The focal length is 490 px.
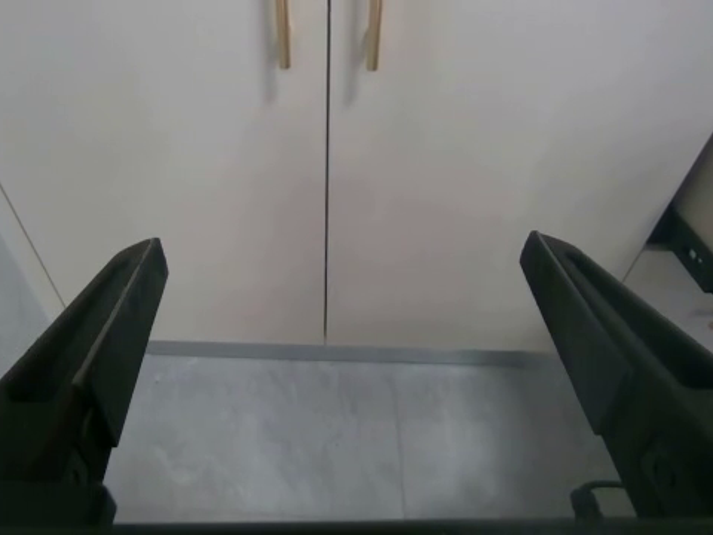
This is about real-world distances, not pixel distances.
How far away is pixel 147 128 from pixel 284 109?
0.515 feet

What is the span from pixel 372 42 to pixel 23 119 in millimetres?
395

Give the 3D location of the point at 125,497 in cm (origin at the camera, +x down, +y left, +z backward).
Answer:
(35.5, 35.7, -69.7)

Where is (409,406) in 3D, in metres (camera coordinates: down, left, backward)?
(0.242, -0.088, -0.844)

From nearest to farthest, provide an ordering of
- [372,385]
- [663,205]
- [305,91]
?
[305,91] → [663,205] → [372,385]

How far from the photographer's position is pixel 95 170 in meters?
0.55

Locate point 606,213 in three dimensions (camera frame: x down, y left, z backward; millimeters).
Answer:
(-66, -304, -617)

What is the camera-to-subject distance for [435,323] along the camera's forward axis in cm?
75.7

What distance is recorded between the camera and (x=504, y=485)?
761 millimetres

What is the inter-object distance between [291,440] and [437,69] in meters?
0.60

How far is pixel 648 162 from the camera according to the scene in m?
0.57

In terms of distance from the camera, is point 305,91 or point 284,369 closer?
point 305,91

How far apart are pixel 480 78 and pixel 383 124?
105mm

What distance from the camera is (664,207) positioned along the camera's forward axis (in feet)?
2.00

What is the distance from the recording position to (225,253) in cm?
64.6

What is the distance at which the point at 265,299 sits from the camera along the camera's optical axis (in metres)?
0.71

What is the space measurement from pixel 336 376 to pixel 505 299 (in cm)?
33.3

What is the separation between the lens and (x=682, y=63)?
494mm

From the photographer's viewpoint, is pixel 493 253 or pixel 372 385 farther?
pixel 372 385

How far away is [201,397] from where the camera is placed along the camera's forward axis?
0.82 m

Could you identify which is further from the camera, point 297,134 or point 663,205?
point 663,205

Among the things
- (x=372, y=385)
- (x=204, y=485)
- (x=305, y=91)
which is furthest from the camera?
(x=372, y=385)

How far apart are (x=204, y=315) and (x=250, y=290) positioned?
99mm
